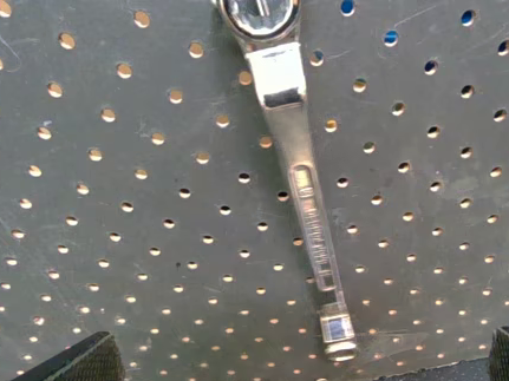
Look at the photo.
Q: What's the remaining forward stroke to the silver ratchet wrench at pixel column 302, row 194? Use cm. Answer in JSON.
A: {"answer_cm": 7.3}
